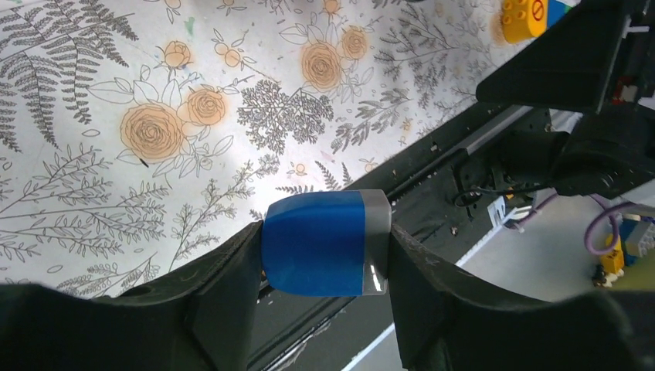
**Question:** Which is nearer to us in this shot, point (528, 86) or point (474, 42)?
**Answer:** point (528, 86)

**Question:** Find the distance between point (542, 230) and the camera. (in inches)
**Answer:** about 19.5 inches

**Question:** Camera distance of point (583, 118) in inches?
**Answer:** about 13.3 inches

